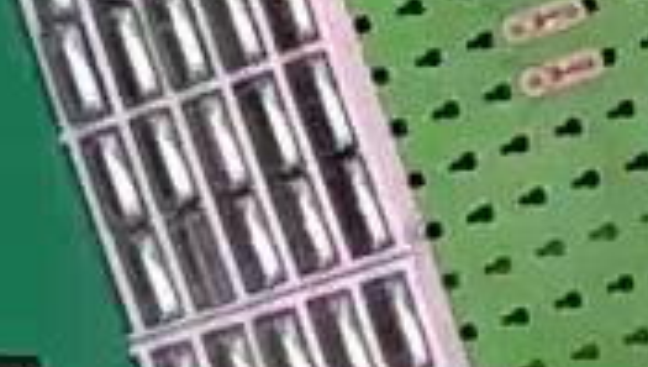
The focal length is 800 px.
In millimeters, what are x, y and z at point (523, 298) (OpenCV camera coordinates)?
(184, 104, 729)

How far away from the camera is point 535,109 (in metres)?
0.71

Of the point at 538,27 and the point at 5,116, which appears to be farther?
the point at 538,27

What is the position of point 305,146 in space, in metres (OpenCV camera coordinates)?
(-0.012, -0.028, 0.594)

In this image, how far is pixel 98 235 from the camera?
2.057ft

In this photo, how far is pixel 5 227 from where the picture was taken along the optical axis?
0.55 metres

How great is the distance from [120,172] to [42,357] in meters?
0.14

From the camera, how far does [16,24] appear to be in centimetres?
61.5

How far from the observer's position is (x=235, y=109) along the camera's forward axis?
0.60 meters

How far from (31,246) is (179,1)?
0.652 ft

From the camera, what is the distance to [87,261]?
2.005 feet

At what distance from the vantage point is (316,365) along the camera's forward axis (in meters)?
0.60

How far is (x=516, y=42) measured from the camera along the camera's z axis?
2.308 ft

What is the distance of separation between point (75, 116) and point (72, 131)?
12 mm

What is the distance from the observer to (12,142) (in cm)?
57.7

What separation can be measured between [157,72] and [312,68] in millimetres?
117

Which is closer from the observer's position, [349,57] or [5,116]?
[5,116]

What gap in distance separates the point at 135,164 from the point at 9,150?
3.46 inches

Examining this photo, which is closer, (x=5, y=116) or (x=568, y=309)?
(x=5, y=116)

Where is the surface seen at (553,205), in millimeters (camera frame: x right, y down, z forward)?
(209, 20, 714)

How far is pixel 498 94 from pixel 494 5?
8.2 centimetres
